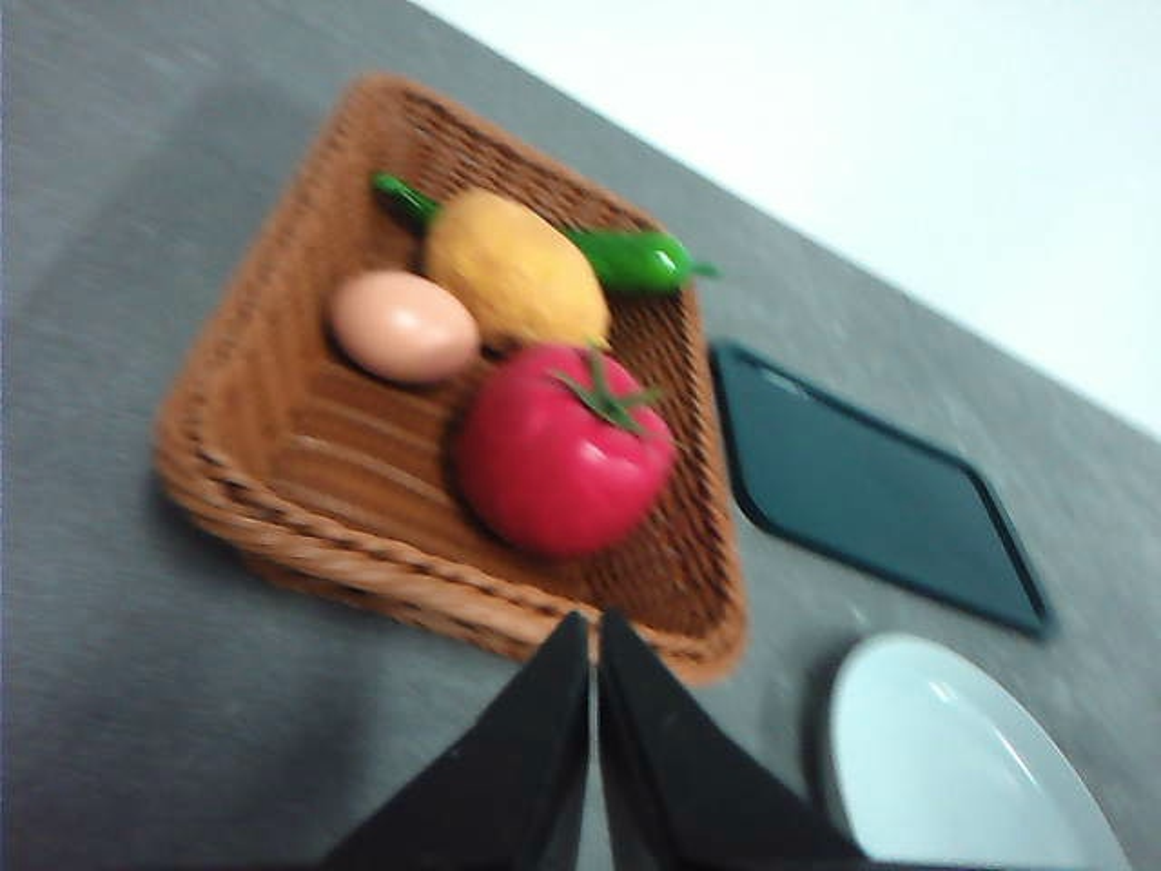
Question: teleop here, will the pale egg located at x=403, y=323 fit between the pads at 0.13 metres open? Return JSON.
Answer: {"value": true}

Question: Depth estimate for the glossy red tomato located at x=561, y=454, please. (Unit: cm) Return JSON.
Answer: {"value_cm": 27.6}

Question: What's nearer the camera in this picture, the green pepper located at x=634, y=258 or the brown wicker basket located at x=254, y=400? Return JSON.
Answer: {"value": "brown wicker basket"}

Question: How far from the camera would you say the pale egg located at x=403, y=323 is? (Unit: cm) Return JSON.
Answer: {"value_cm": 31.9}

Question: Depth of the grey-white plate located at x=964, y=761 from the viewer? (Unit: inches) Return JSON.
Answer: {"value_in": 15.9}

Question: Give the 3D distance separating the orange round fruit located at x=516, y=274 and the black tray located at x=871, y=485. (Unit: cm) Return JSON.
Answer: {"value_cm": 30.4}

